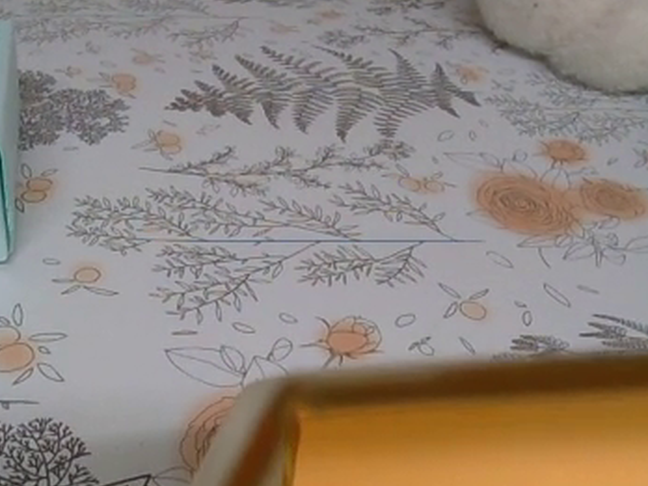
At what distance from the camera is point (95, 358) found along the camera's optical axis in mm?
212

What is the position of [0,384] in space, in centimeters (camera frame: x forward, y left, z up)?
(19.8, 9.3, -4.1)

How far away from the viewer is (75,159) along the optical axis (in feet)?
0.965

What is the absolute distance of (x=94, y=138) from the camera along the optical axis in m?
0.309

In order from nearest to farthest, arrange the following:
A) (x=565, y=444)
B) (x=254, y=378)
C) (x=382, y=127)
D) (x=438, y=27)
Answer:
1. (x=565, y=444)
2. (x=254, y=378)
3. (x=382, y=127)
4. (x=438, y=27)

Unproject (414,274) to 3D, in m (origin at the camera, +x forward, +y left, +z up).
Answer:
(0.266, -0.032, -0.012)

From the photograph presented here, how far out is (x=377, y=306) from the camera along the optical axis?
0.250 m

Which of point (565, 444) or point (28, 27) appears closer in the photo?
point (565, 444)

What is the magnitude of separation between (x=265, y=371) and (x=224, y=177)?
10.7cm

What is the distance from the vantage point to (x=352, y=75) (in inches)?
15.40

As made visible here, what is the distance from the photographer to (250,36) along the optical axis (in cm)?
41.4

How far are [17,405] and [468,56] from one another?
1.068 feet

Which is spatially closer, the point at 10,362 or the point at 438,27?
the point at 10,362

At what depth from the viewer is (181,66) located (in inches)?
14.72

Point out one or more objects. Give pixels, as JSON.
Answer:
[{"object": "thin wall", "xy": [228, 485]}]

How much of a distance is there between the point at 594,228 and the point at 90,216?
0.659 ft

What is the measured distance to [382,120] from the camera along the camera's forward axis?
0.356m

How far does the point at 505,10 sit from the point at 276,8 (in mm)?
132
